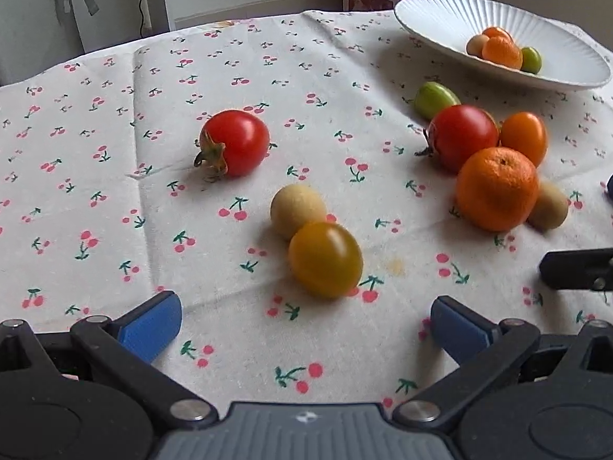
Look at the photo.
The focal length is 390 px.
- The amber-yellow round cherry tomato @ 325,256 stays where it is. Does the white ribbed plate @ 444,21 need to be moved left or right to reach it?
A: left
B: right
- A: left
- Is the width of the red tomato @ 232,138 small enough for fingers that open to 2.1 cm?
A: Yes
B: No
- B: No
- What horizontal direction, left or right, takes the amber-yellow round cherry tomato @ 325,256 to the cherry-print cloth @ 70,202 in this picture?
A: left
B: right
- A: left
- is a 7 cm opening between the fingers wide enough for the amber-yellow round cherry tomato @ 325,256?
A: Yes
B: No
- A: Yes
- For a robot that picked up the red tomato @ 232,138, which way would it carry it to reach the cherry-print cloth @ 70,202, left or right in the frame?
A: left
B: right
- A: left
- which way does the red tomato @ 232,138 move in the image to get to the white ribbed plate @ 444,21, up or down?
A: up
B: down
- A: up
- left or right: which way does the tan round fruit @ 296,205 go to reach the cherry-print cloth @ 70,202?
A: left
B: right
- A: left
